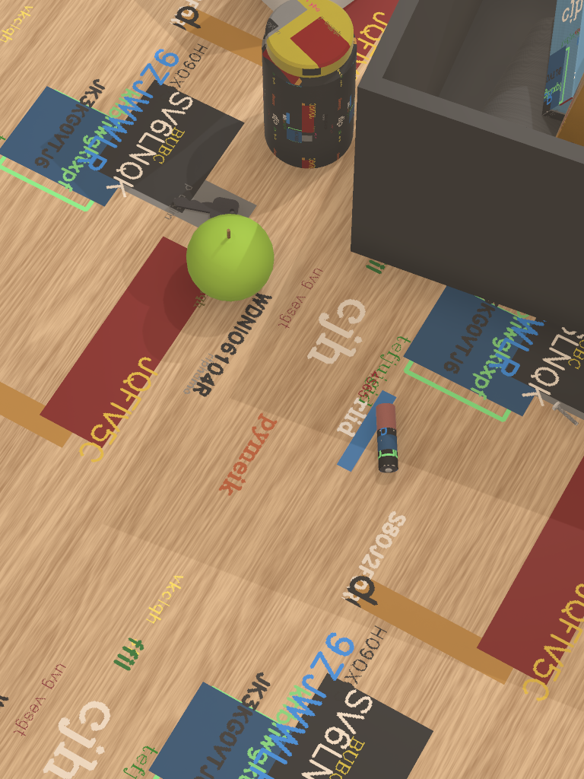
(1) Estimate depth: the battery at (386, 437). Tell me briefly.
Solution: The battery at (386, 437) has a depth from the camera of 1.48 m.
(2) Estimate depth: the bolt at (563, 412). Tell me briefly.
Solution: The bolt at (563, 412) has a depth from the camera of 1.50 m.
(3) Estimate depth: the spot at pixel (267, 68). Tell me briefly.
Solution: The spot at pixel (267, 68) has a depth from the camera of 1.50 m.
(4) Estimate depth: the jar at (309, 82). Tell me briefly.
Solution: The jar at (309, 82) has a depth from the camera of 1.49 m.
(5) Estimate depth: the key at (209, 208). Tell me briefly.
Solution: The key at (209, 208) has a depth from the camera of 1.58 m.
(6) Estimate depth: the spot at pixel (547, 431). Tell me briefly.
Solution: The spot at pixel (547, 431) has a depth from the camera of 1.49 m.
(7) Distance of the spot at pixel (14, 586) from the lens? Tell me briefly.
Solution: In this image, the depth of the spot at pixel (14, 586) is roughly 1.44 m.
(8) Give the depth of the spot at pixel (579, 506) relative to the camera. Tell me briefly.
Solution: The spot at pixel (579, 506) appears at a camera distance of 1.47 m.
